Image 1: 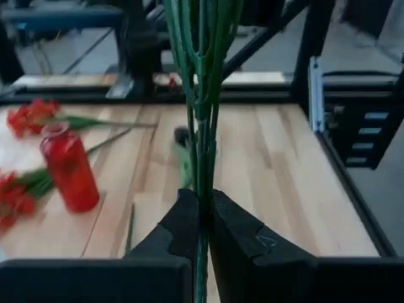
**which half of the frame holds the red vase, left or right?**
left

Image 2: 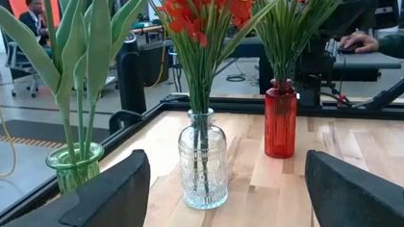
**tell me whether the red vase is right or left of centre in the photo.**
right

